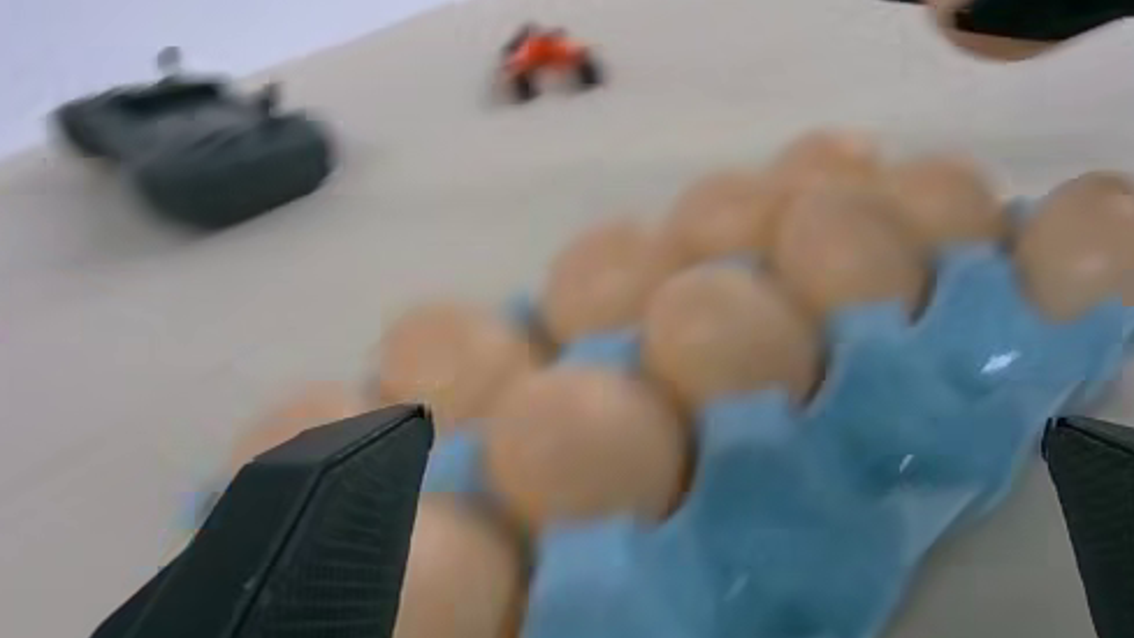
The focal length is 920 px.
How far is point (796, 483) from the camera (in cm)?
18.9
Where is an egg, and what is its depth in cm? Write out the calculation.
Pixel: (720, 332)
Endpoints: (643, 344), (814, 326)
Size in pixels = √((814 − 643)² + (344 − 326)²) = 172 px
Physical size ≈ 4.2 cm
Distance from the camera = focal length × physical size / size in pixels = 920 × 4.2 / 172 = 22.5 cm
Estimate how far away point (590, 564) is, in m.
0.167
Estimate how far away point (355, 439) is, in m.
0.085
